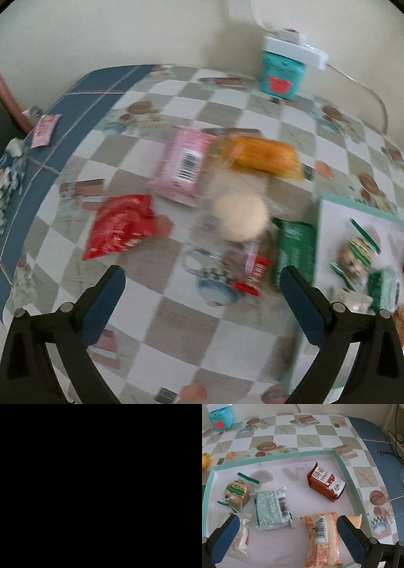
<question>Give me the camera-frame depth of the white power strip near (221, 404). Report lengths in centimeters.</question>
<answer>Approximately 24.4 cm.</answer>
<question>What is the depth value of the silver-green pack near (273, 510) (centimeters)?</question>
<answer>17.3 cm from the camera.</answer>
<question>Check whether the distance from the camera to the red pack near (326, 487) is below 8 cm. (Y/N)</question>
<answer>N</answer>
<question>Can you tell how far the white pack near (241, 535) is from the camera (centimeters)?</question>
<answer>I'd estimate 15.3 cm.</answer>
